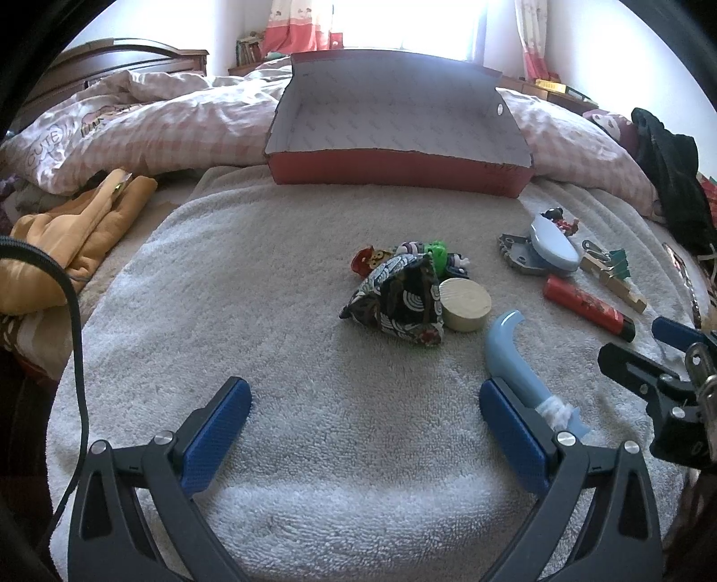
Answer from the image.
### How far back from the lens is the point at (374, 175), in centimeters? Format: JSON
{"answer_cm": 24.9}

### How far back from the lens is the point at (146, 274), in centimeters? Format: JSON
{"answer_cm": 16.9}

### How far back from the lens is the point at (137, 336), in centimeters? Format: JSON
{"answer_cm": 12.6}

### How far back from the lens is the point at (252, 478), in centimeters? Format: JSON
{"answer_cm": 8.4}

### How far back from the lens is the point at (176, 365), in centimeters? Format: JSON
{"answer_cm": 11.7}

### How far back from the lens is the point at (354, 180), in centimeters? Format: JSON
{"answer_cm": 25.6}

